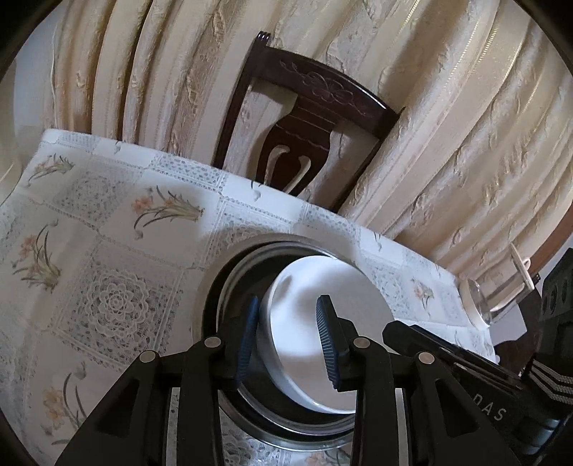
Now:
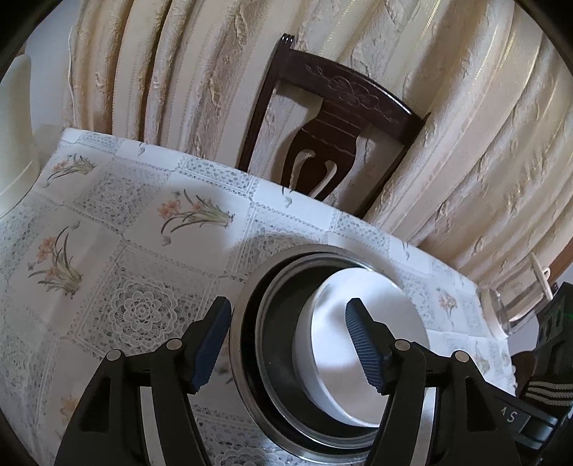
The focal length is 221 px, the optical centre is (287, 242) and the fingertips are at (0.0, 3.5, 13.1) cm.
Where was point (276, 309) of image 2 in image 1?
[238, 297]
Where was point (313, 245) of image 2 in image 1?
[276, 234]
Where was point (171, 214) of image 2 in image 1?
[144, 209]
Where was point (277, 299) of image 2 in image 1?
[239, 288]
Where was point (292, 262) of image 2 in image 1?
[253, 251]
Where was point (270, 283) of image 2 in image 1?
[231, 272]
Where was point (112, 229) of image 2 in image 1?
[88, 225]
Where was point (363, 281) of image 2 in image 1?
[325, 270]
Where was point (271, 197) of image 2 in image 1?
[240, 191]
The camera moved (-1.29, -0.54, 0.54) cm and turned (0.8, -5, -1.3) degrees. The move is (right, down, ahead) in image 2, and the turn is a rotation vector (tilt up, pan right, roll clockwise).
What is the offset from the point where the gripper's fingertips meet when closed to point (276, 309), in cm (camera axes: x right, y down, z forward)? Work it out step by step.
In image 1: (238, 297)
Lens distortion: too large to triangulate
Estimated depth ≈ 13.0 cm
Right of the camera ≈ -0.7 cm
Down from the camera ≈ 4.1 cm
From the fingertips = (right, down, depth) − fingertips = (-0.7, 4.1, 13.0) − (0.0, 3.5, 13.1) = (-0.7, 0.6, -0.1) cm
Between the fingers? yes
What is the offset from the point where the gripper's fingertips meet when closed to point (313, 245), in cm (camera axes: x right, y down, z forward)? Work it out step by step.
In image 1: (276, 234)
Lens distortion: small
With the camera's turn undone = (276, 234) rotated by (-0.8, 5, 1.3) degrees = (295, 237)
Shift in x = 295 − 313 = -18 px
Pixels from centre = 295 − 287 = 8 px
Depth = (focal length × move right − pixels from centre × move ahead) ÷ shift = (221 × (-1.29) − 8 × 0.54) ÷ (-18) = (-285.09 − 4.32) ÷ (-18) = -289.41 ÷ (-18) = 16.1 cm
Right of the camera = (x − centre x) × depth ÷ focal length = (313 − 287) × 16.1 ÷ 221 = 1.9 cm
Down from the camera = (y − centre y) × depth ÷ focal length = (245 − 242) × 16.1 ÷ 221 = 0.2 cm
From the fingertips = (right, down, depth) − fingertips = (1.9, 0.2, 16.1) − (0.0, 3.5, 13.1) = (1.9, -3.3, 3.0) cm
Between the fingers? no
